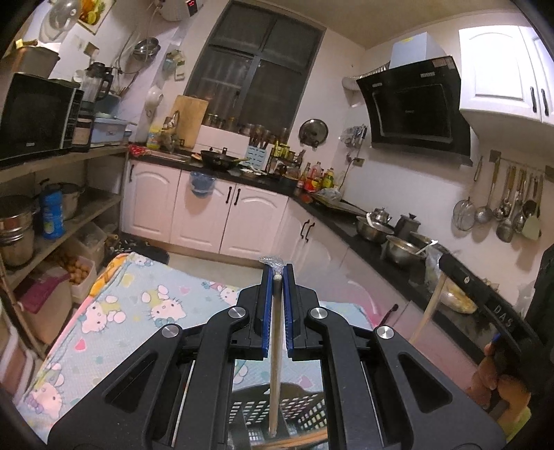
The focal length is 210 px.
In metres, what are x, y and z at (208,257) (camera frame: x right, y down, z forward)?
(-0.549, 0.296, 1.642)

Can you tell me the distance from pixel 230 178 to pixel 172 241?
67.6cm

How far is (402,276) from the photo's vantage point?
57.7 centimetres

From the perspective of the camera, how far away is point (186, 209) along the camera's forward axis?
1.455 m

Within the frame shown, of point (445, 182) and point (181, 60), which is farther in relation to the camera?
point (181, 60)

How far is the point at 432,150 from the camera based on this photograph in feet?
3.169

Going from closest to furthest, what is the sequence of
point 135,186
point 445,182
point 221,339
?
point 221,339, point 445,182, point 135,186

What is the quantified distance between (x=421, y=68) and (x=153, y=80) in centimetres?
189.5

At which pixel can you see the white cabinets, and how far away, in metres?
(207, 211), 1.501 metres

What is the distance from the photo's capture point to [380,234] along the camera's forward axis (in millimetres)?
815

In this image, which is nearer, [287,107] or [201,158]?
[201,158]

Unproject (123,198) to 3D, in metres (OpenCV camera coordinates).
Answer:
(-1.128, -0.160, 1.273)

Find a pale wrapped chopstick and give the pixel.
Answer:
[276,346]

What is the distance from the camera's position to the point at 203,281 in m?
0.555

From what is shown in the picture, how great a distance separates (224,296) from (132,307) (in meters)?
0.245

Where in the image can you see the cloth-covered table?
[138, 311]

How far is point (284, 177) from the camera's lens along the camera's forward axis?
187.6 cm

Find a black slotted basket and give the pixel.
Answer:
(297,408)

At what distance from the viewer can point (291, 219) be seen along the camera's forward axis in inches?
59.40

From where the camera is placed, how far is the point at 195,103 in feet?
5.401

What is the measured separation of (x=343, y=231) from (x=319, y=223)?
24.5 centimetres
